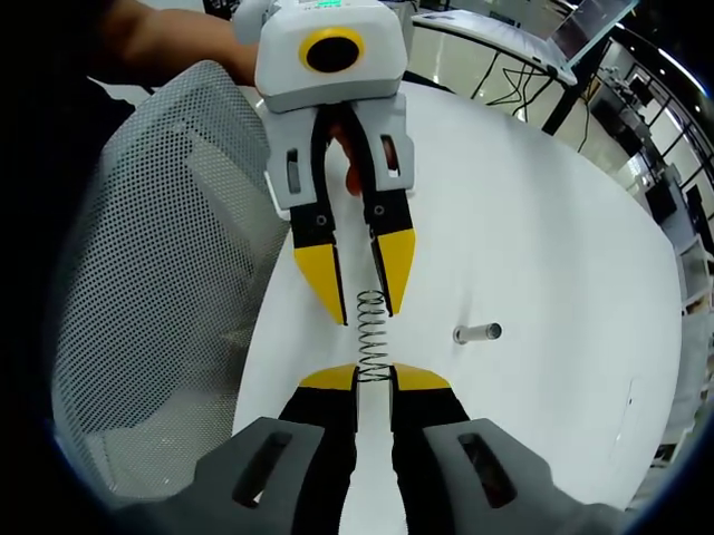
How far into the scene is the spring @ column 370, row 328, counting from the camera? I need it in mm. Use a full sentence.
From the lens, the spring @ column 370, row 328 is about 192 millimetres away.
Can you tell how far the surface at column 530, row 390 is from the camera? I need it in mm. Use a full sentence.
From where the picture was taken, the surface at column 530, row 390 is about 168 millimetres away.
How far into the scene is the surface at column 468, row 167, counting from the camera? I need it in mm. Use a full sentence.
The range from the camera to the surface at column 468, row 167 is 258 millimetres.
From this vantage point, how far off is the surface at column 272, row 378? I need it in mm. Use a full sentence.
The distance between the lens and the surface at column 272, row 378 is 174 millimetres.
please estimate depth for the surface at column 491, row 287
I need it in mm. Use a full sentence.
The photo places the surface at column 491, row 287 at a depth of 205 millimetres.
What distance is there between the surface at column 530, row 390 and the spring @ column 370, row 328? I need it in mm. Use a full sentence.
Going straight from the surface at column 530, row 390 to the spring @ column 370, row 328 covers 179 millimetres.
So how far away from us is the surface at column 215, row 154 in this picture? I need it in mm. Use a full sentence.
The photo places the surface at column 215, row 154 at a depth of 167 millimetres.
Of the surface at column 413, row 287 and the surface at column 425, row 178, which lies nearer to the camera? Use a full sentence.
Comparing how far the surface at column 413, row 287 and the surface at column 425, row 178 are from the camera, the nearer is the surface at column 413, row 287.
